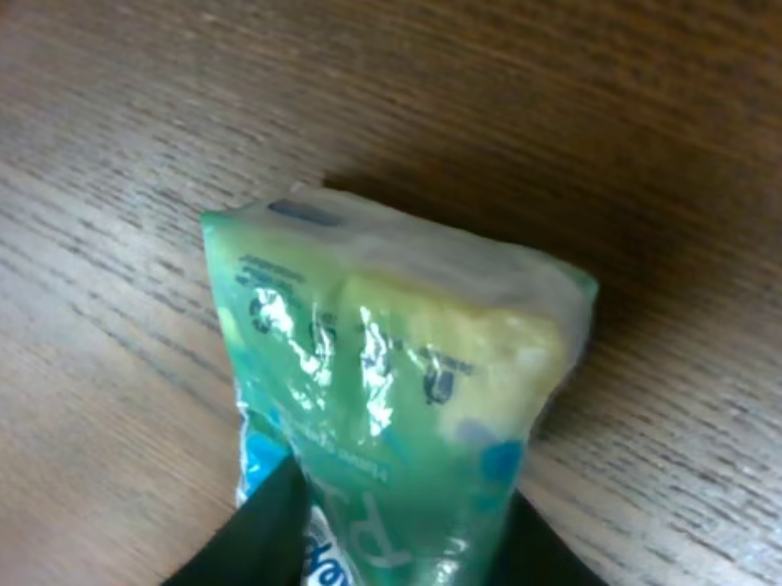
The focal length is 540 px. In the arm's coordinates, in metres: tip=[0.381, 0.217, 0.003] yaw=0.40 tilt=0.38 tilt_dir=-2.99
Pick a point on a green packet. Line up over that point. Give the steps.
Green packet: at (407, 326)
Going straight down, the gripper lands at: (384, 483)
Gap right in the image ~ 0.010 m
Gap up in the image ~ 0.038 m
Image right, in the arm's axes = (cos(yaw), sin(yaw)) = (cos(0.40), sin(0.40)) = (0.921, 0.389)
Image up, in the arm's axes = (-sin(yaw), cos(yaw)) = (-0.389, 0.921)
Move = gap right * image right + gap up * image up = 0.010 * (0.921, 0.389) + 0.038 * (-0.389, 0.921) = (-0.006, 0.039) m
Goal = tip + move = (0.381, 0.217) + (-0.006, 0.039) = (0.375, 0.256) m
Distance to move = sqrt((-0.006)**2 + 0.039**2) = 0.039 m
Already lined up (within 0.02 m)? 0.039 >= 0.02, so no
